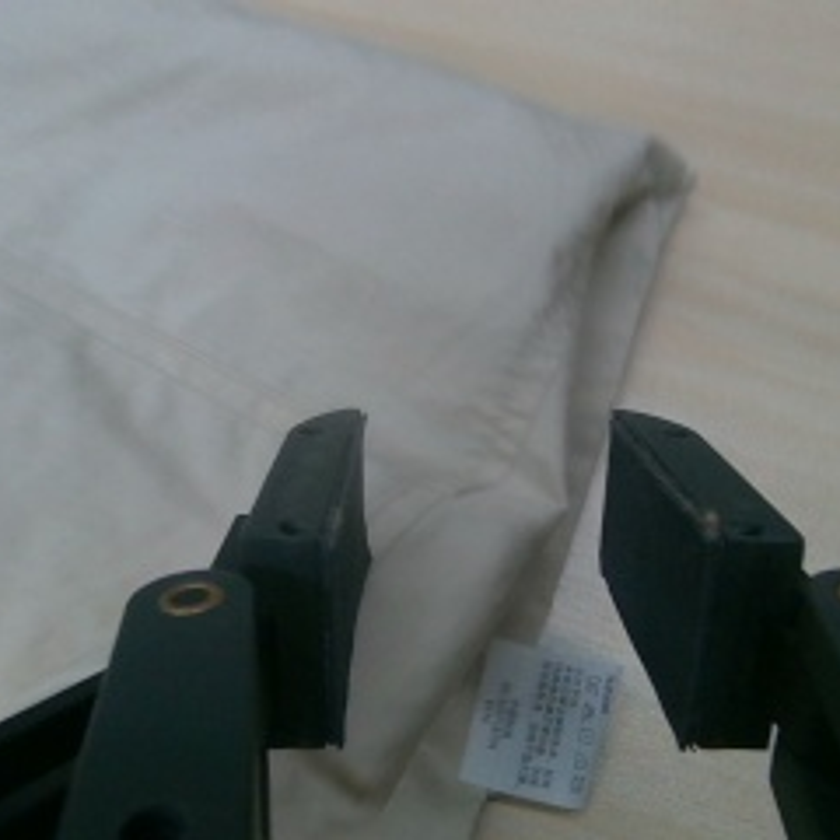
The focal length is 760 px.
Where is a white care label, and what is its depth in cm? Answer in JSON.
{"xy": [547, 726], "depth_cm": 14.1}
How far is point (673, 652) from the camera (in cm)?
8.0
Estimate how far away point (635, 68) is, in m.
0.209
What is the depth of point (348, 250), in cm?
18.6
